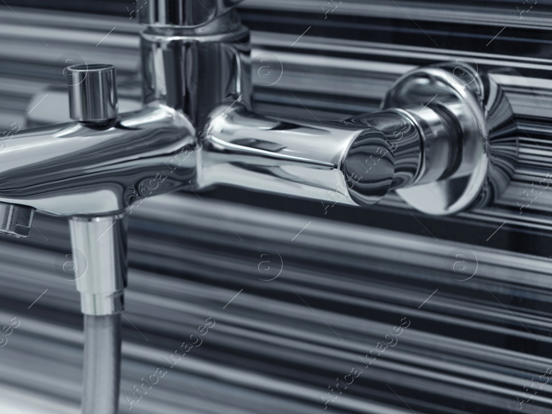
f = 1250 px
The length of the hose connector at [99, 261] is about 4.2 cm.
The real-world width of the hose connector at [99, 261] is close to 2.2 cm.
In reality, the faucet neck at [197, 66] is 4.5 cm wide.
The z-distance from the camera to the faucet spout at [77, 164] is 48.9 cm.
